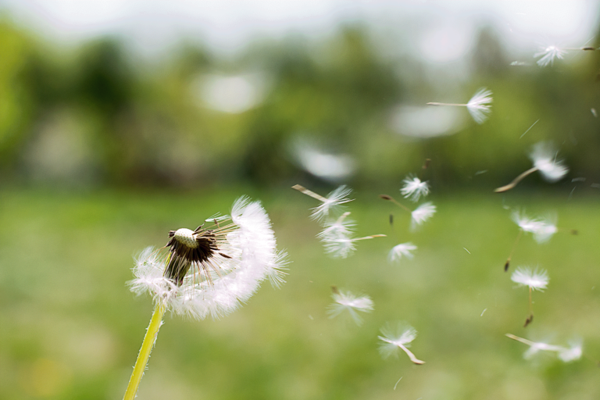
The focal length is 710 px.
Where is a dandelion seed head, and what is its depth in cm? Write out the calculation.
Location: (212, 265)
Endpoints: (133, 291), (274, 241)
Size in pixels = sqrt((274 - 133)^2 + (291 - 241)^2) = 150 px
Physical size ≈ 3.8 cm
Distance from the camera = focal length * physical size / size in pixels = 710 * 3.8 / 150 = 18.0 cm
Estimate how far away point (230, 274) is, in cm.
18.7
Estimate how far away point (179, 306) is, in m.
0.175
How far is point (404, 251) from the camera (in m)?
0.224
